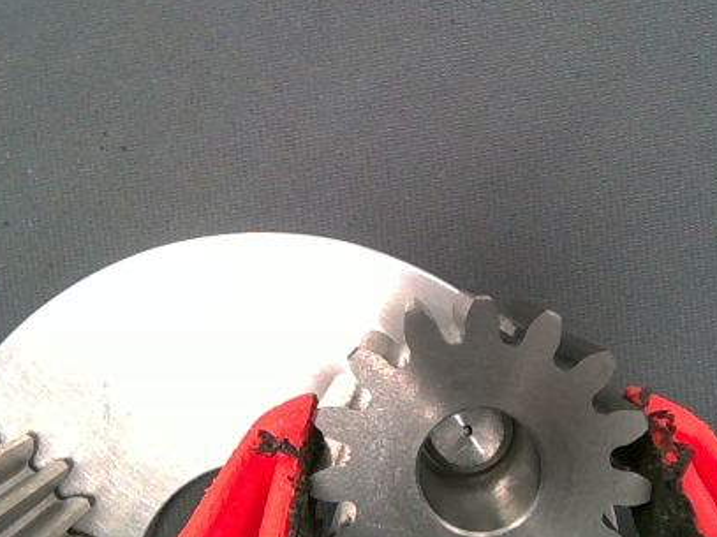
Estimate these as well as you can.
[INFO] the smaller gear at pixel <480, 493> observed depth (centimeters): 8.8
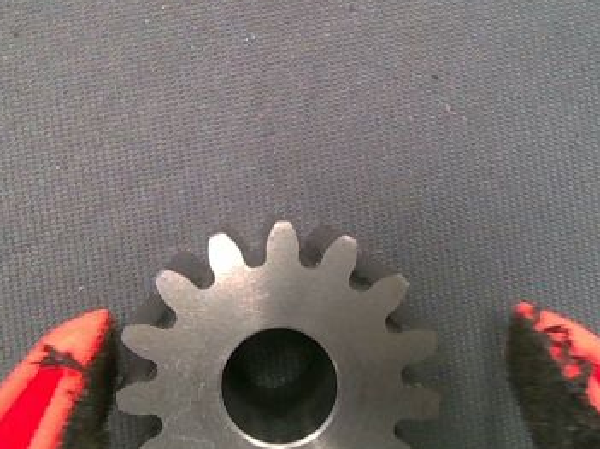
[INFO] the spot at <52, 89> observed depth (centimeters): 10.3
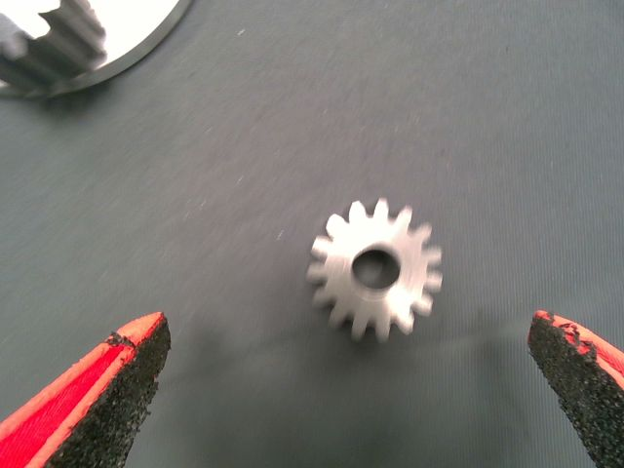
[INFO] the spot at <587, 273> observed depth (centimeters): 13.8
